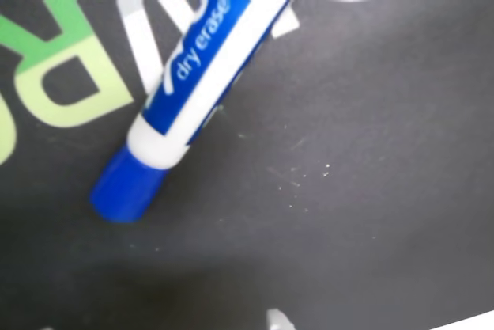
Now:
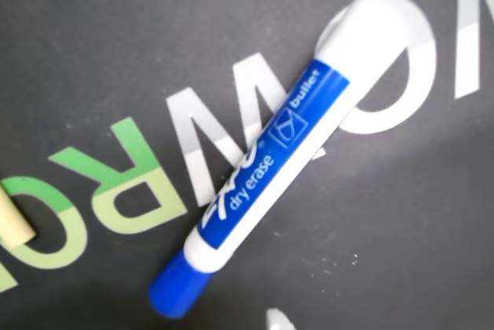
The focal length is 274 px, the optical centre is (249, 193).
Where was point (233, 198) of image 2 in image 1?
[181, 63]
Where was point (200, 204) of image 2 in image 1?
[148, 90]
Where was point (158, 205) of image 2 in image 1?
[96, 89]
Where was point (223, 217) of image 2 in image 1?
[170, 91]
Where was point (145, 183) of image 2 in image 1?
[77, 57]
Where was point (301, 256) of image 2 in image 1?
[269, 163]
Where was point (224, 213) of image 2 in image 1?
[171, 85]
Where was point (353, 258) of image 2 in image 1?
[325, 168]
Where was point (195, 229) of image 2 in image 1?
[140, 114]
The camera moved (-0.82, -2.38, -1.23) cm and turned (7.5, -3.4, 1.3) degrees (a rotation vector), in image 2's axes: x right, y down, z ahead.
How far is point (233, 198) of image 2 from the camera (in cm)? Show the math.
In image 1: (181, 63)
Lens distortion: small
Without the rotation = (181, 63) rotated by (-7.5, 3.4, -1.3) degrees = (199, 107)
Disparity in y = 107 - 198 = -91 px
Pixels from centre = 107 - 193 = -86 px
Depth = (focal length * move down - pixels from centre * move ahead) / disparity = (274 * (-2.38) - (-86) * (-1.23)) / (-91) = (-652.12 - 105.78) / (-91) = -757.9 / (-91) = 8.3 cm
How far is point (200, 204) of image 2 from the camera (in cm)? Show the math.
In image 1: (148, 90)
Lens distortion: small
Without the rotation = (148, 90) rotated by (-7.5, 3.4, -1.3) degrees = (168, 133)
Disparity in y = 133 - 204 = -71 px
Pixels from centre = 133 - 193 = -60 px
Depth = (focal length * move down - pixels from centre * move ahead) / disparity = (274 * (-2.38) - (-60) * (-1.23)) / (-71) = (-652.12 - 73.8) / (-71) = -725.92 / (-71) = 10.2 cm
